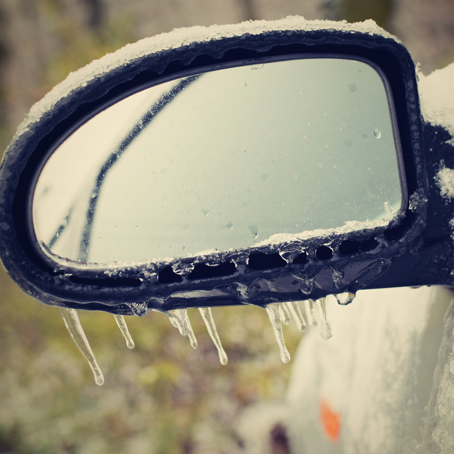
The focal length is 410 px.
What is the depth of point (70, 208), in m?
0.24
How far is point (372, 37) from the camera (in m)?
0.17
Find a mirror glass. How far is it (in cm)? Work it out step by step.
Pixel: (224, 164)
Endpoints: (32, 204), (393, 128)
Apparent size = √((393 - 32)² + (204 - 128)²) = 369 px
True size ≈ 19.7 cm
Depth = focal length · true size / apparent size = 410 · 19.7 / 369 = 21.9 cm
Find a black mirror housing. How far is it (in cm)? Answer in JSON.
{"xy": [221, 267], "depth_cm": 18.0}
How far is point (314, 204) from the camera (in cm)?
21.9
